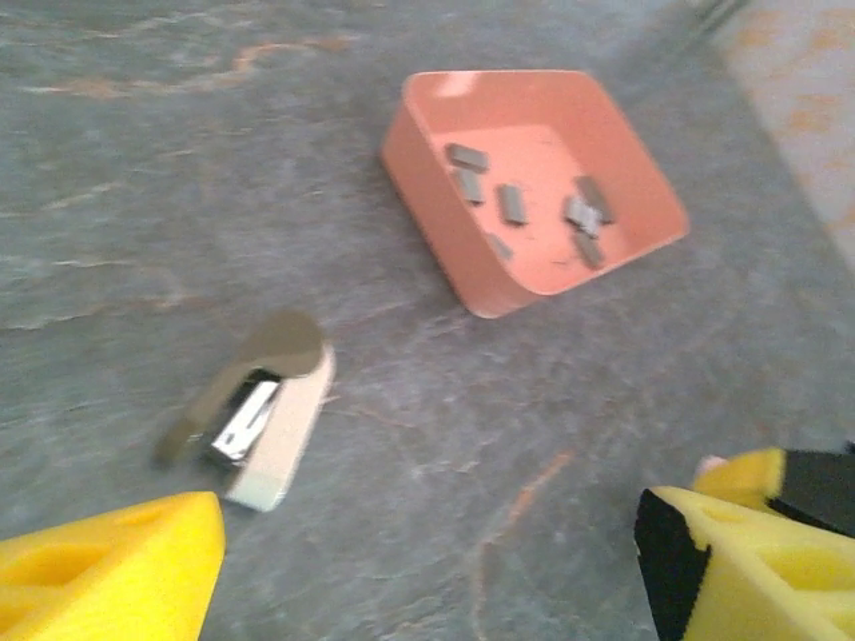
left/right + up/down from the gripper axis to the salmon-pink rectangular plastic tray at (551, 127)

8.9 cm to the right / 3.3 cm up.

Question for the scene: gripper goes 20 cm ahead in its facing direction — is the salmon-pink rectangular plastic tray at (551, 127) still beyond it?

Yes.

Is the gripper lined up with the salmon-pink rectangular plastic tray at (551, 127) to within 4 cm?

No.

